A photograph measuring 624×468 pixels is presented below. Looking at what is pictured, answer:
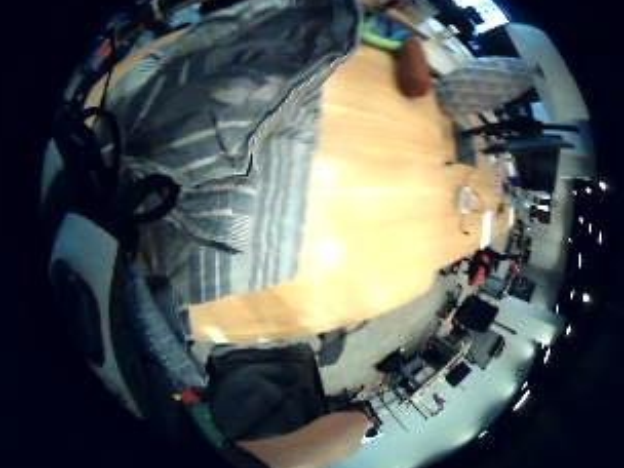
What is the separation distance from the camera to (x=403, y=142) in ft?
0.78

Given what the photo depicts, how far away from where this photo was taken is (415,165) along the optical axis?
263mm

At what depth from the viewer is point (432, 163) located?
275mm

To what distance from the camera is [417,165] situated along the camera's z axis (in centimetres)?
26.5
